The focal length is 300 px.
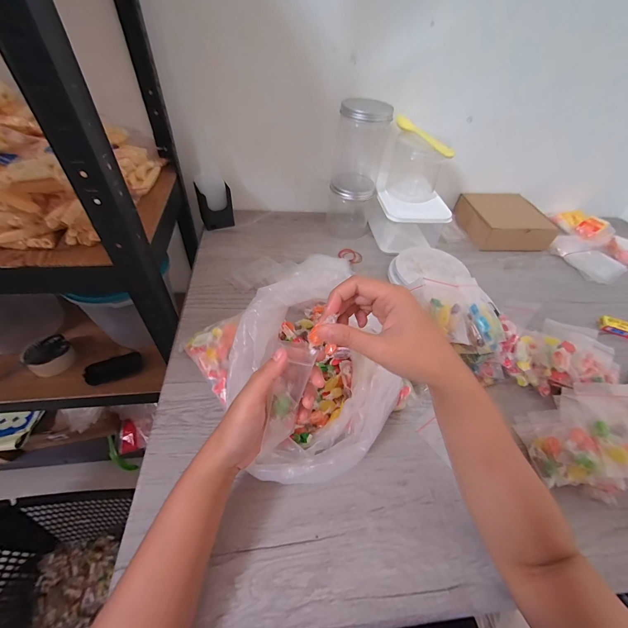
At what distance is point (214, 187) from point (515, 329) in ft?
1.901

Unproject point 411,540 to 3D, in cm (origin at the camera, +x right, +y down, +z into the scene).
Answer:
(9.8, 22.7, 30.2)

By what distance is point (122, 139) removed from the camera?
48.9 centimetres

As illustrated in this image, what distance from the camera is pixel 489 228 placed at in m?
0.648

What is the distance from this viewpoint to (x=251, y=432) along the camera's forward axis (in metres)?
0.234

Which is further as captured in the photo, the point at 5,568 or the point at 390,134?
the point at 5,568

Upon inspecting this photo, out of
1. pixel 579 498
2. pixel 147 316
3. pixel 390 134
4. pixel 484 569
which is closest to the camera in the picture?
pixel 484 569

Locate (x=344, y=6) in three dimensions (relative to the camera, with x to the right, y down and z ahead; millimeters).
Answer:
(48, -481, 471)

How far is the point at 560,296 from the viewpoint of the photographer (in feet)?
1.933

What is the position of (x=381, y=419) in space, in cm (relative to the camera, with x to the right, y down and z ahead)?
(7.3, 11.3, 32.4)

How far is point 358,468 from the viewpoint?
1.124 feet

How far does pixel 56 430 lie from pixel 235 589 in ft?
3.077

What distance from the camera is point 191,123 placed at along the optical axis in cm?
55.4

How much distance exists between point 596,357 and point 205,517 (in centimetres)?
51.9

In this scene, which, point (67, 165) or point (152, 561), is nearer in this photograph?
point (152, 561)

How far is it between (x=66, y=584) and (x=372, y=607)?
3.168ft

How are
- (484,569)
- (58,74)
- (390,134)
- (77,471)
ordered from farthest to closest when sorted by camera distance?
1. (77,471)
2. (390,134)
3. (484,569)
4. (58,74)

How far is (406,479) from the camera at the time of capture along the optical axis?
0.341 meters

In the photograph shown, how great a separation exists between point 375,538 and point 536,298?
0.527 m

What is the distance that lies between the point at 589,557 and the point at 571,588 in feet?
0.488

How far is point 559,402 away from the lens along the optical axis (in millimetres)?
367

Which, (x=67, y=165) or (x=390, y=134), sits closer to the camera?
(x=67, y=165)

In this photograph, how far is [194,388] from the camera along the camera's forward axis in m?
0.395
